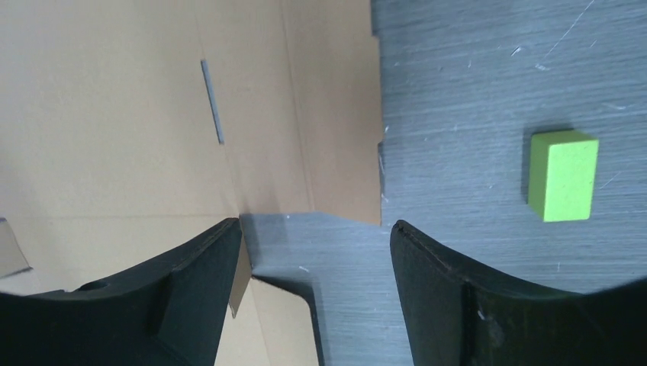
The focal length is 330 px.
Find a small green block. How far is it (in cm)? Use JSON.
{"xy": [564, 149], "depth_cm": 18.5}
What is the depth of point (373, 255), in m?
0.26
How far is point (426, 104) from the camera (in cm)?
21.2
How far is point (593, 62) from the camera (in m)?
0.19
